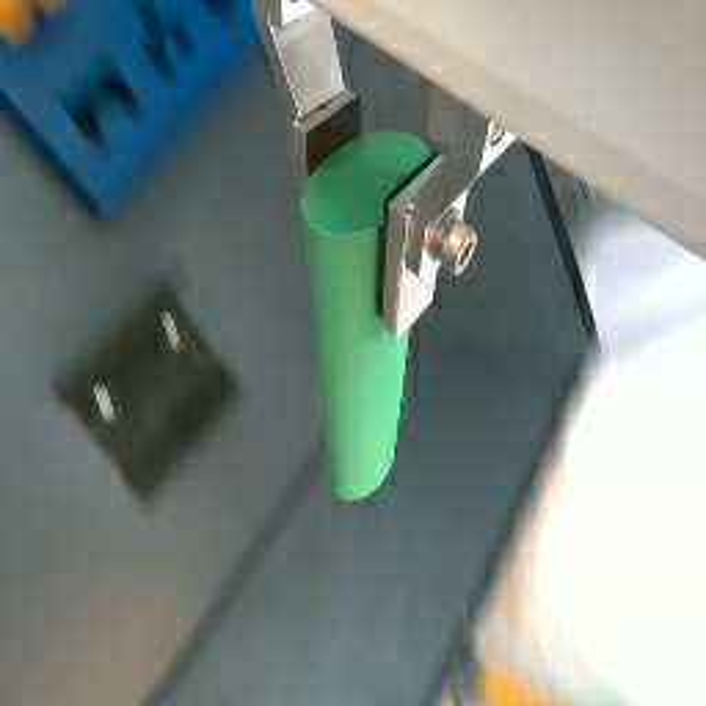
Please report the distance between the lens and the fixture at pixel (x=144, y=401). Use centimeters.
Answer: Maybe 40.3 cm.
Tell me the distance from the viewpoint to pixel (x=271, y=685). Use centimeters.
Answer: About 41.4 cm from the camera.
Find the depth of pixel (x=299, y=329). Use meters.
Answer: Roughly 0.503 m from the viewpoint.
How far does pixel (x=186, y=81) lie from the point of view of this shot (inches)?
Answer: About 15.2 in from the camera.
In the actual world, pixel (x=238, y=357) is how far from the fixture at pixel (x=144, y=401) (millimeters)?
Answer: Around 99 mm.
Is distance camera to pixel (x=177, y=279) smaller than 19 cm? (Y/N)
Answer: N
